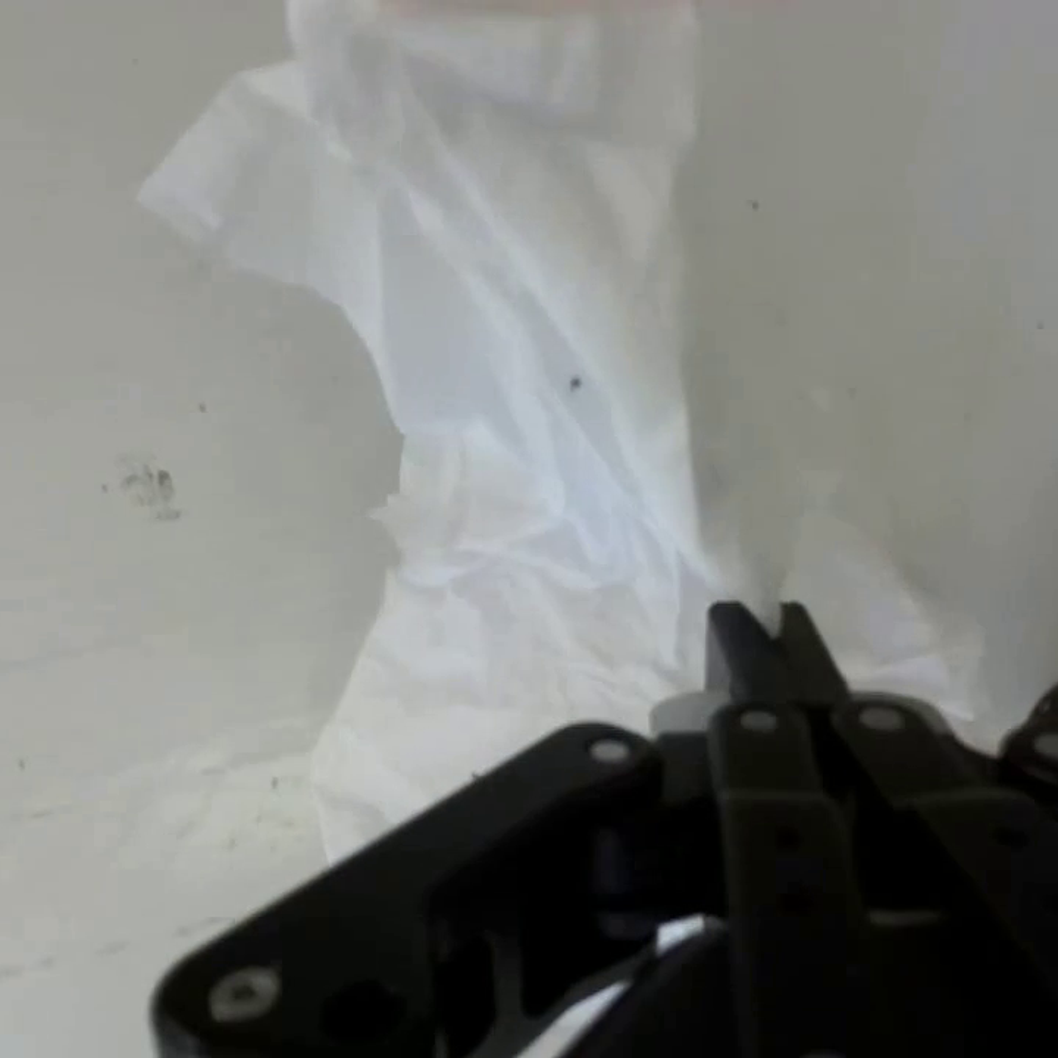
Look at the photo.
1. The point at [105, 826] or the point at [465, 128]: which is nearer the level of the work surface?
the point at [105, 826]
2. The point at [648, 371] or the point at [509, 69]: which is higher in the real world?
the point at [648, 371]
